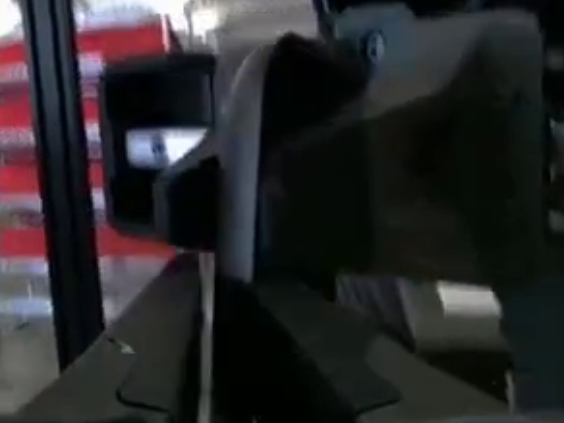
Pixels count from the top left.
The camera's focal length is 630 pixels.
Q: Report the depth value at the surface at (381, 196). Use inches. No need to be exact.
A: Approx. 5 in.
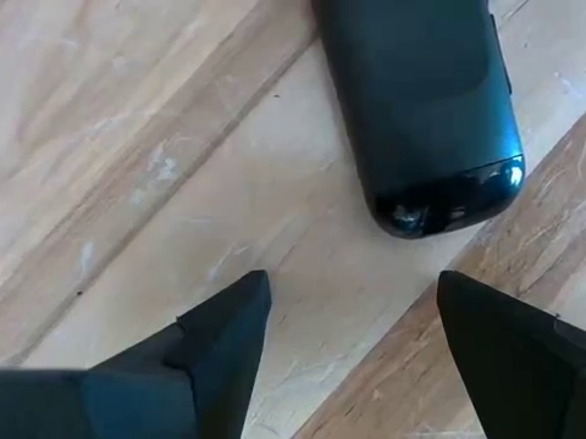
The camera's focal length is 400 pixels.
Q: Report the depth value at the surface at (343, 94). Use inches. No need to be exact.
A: Approx. 4 in.
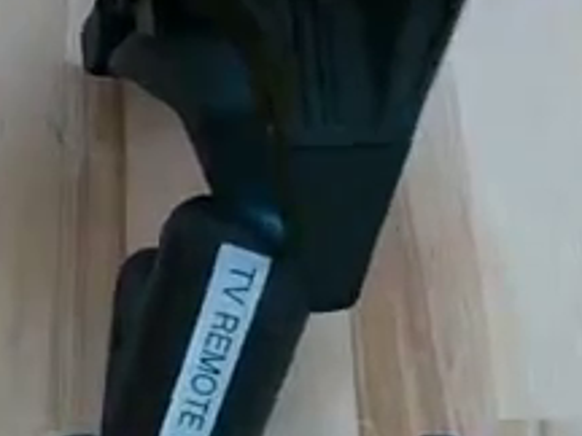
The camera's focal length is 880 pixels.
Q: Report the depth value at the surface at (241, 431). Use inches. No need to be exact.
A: Approx. 9 in.
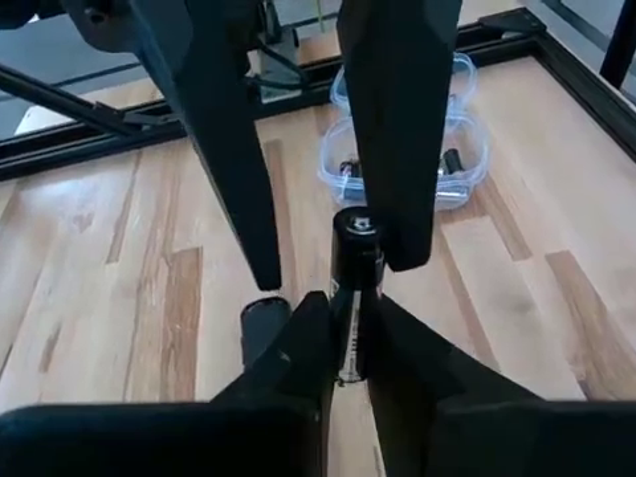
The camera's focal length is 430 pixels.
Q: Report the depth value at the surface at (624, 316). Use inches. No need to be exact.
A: Approx. 12 in.
